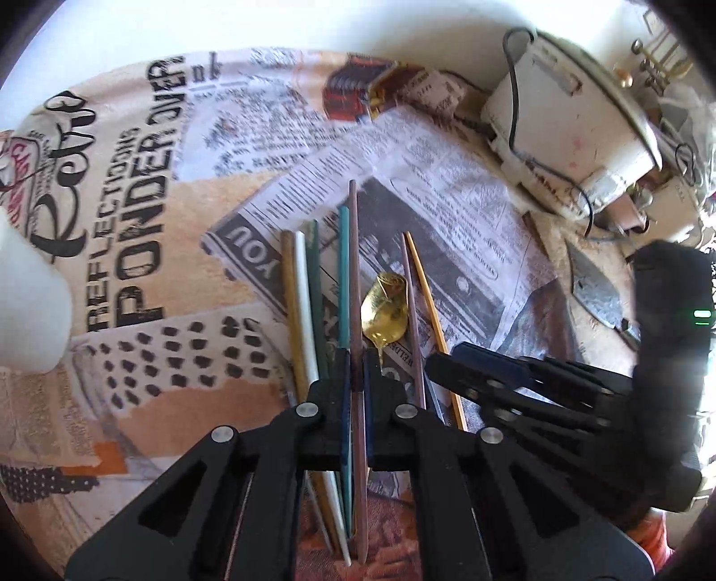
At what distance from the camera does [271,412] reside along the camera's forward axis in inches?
5.73

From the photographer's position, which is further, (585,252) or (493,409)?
(585,252)

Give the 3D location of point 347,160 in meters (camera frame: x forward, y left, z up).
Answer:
(0.234, 0.010, 0.117)

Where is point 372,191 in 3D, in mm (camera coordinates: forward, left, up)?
(226, -12, 83)

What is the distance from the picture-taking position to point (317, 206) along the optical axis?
0.205m

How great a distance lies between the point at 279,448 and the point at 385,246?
0.170m

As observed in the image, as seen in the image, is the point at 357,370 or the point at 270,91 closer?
the point at 357,370

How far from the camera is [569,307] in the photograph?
9.49 inches

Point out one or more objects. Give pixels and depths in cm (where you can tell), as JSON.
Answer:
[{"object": "newspaper-print cloth", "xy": [148, 340], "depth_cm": 13.4}, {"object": "teal chopstick", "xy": [343, 268]}]

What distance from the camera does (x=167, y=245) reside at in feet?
0.517

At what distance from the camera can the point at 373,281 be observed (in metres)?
0.195

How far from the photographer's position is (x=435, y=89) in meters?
0.280

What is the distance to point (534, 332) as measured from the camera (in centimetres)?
23.4

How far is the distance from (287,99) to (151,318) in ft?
0.843

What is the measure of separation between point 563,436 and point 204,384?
18.7cm

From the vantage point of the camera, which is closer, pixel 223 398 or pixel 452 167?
pixel 223 398

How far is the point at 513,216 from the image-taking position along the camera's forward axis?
0.931ft

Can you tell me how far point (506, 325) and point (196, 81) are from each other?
41.4 cm
